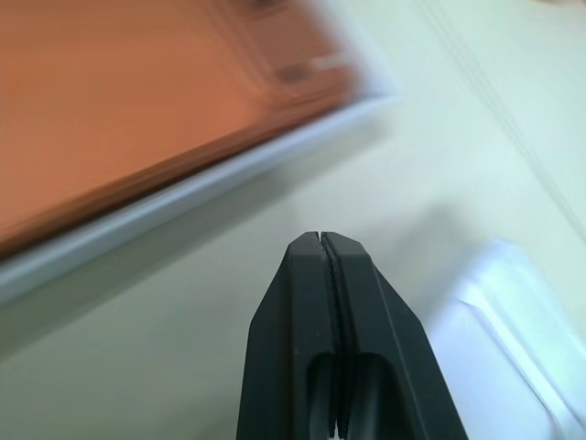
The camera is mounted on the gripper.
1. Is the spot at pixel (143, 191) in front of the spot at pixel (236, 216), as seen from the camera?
yes
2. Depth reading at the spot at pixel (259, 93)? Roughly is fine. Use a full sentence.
From where the picture was taken, the spot at pixel (259, 93) is about 12 cm away.
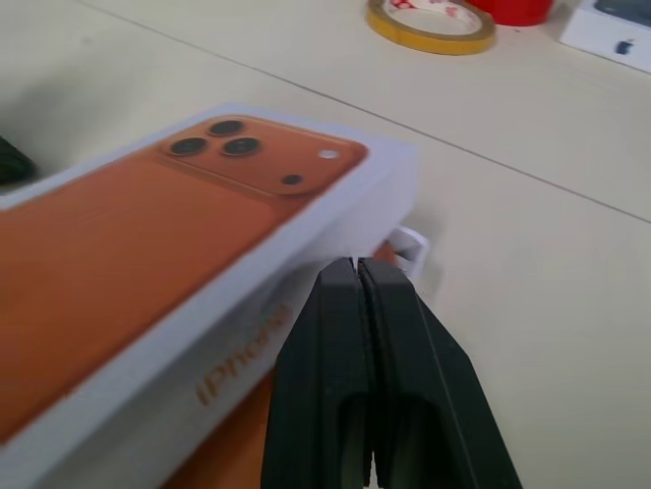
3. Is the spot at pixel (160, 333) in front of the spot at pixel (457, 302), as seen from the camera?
yes
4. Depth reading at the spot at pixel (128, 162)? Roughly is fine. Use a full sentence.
From where the picture was taken, the spot at pixel (128, 162) is about 14 cm away.
